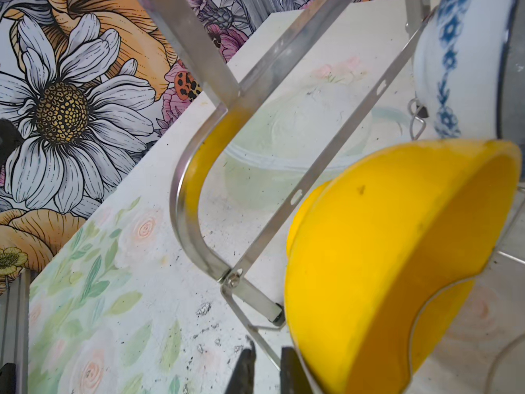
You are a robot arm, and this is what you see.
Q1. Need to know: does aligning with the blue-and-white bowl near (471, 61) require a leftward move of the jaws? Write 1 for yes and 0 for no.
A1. 0

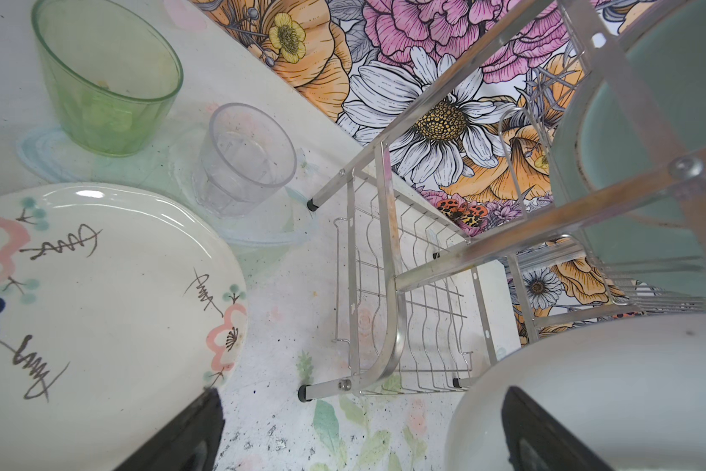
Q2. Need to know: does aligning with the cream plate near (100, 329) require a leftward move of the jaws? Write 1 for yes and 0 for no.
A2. 1

